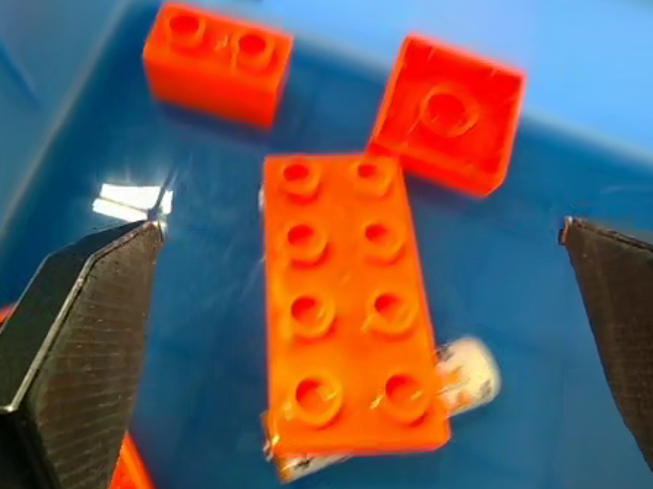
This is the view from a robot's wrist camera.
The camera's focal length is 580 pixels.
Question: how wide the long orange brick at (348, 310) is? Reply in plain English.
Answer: I'd put it at 0.032m.

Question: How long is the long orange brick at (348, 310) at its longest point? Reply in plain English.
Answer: It measures roughly 0.064m.

